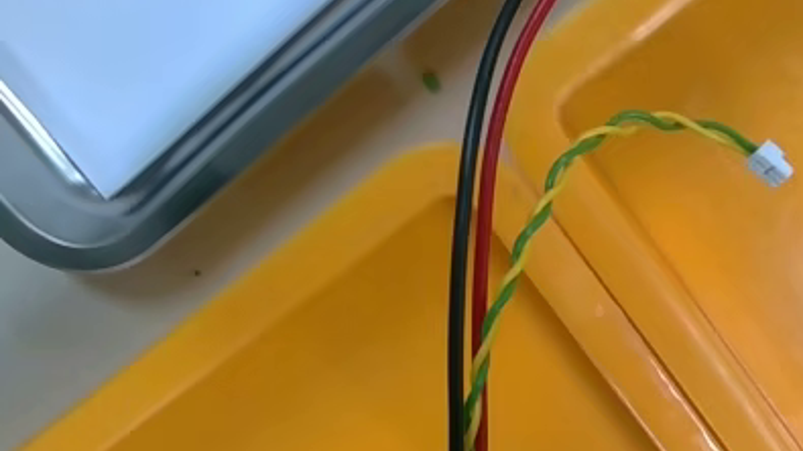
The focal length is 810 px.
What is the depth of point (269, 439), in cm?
30.8
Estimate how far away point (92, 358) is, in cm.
30.6
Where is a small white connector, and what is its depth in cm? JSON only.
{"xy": [767, 161], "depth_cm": 27.4}
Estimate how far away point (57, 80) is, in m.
0.28
